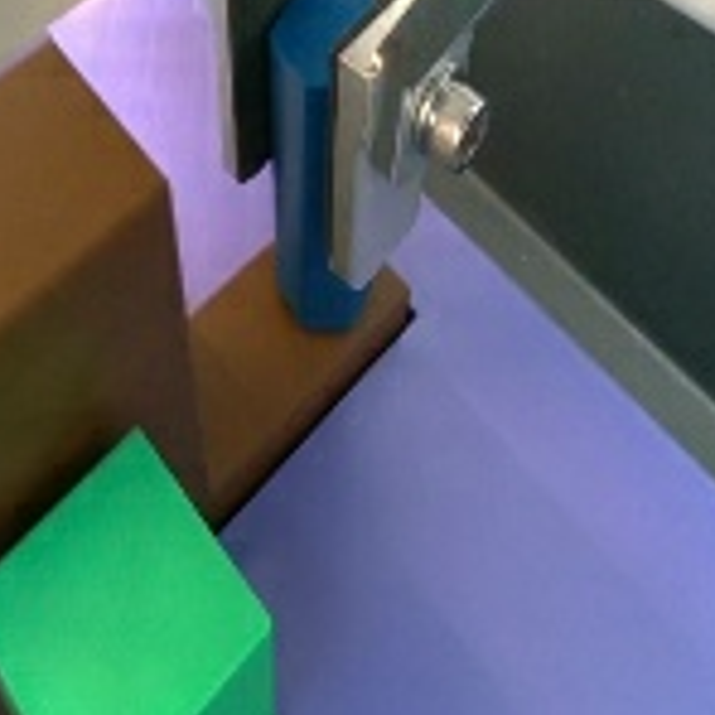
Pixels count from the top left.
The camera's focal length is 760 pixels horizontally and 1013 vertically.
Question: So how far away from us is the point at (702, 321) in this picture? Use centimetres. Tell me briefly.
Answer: It's about 24.3 cm away.

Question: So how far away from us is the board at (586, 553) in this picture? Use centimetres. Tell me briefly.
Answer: It's about 16.5 cm away.

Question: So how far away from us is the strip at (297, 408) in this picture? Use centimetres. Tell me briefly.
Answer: It's about 16.5 cm away.

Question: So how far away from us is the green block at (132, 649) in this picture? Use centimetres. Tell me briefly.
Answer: It's about 9.4 cm away.

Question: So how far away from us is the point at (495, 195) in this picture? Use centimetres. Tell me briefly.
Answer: It's about 27.7 cm away.

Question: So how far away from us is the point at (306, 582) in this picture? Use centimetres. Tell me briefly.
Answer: It's about 15.6 cm away.

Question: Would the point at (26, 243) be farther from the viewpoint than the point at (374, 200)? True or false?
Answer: False.

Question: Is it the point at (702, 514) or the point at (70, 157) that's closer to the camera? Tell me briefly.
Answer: The closer one is the point at (70, 157).

